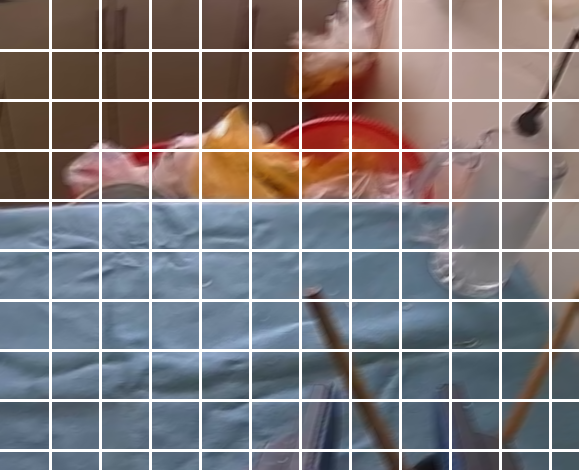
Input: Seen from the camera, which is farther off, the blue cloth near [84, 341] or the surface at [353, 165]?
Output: the surface at [353, 165]
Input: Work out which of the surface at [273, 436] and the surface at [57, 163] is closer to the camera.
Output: the surface at [273, 436]
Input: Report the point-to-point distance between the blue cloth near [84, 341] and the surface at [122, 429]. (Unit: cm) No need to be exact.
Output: 8 cm
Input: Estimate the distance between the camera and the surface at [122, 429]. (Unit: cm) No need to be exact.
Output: 30 cm
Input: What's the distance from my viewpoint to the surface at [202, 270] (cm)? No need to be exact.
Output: 42 cm
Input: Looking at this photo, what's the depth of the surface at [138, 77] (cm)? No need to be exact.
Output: 128 cm
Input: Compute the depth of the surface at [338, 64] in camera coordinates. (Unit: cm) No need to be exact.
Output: 111 cm
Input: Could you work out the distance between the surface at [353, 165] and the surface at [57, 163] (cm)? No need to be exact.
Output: 102 cm
